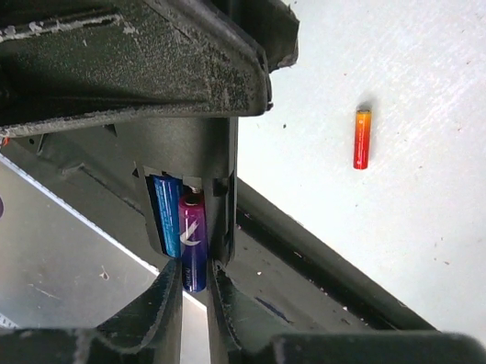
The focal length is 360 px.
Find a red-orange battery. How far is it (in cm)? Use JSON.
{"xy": [364, 115], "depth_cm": 25.1}
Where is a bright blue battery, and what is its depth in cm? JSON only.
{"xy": [168, 187], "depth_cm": 12.2}
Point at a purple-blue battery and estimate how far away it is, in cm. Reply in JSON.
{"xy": [192, 220], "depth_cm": 12.8}
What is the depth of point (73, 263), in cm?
47.5
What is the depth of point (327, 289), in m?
0.353
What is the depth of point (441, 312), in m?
0.325
